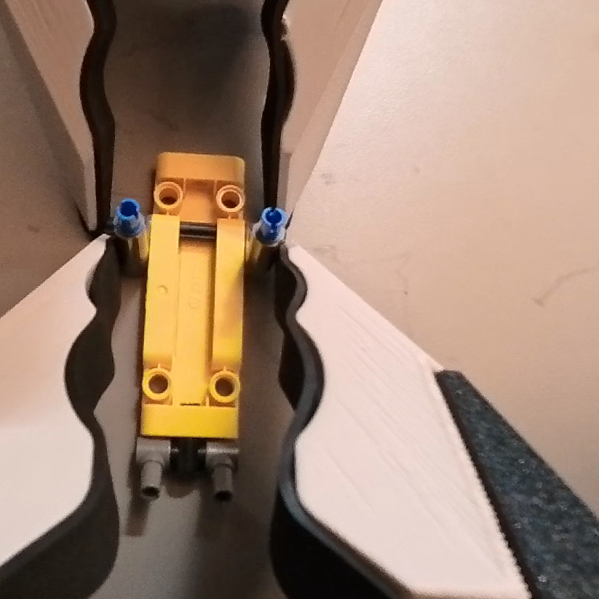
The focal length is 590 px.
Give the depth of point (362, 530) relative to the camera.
Roughly 71 millimeters.
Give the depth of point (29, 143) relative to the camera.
Roughly 151 millimeters.
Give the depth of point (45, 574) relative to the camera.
Roughly 62 millimeters.
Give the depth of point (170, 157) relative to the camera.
Roughly 151 millimeters.
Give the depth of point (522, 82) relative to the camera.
Roughly 184 millimeters.
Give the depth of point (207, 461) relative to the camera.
Roughly 136 millimeters.
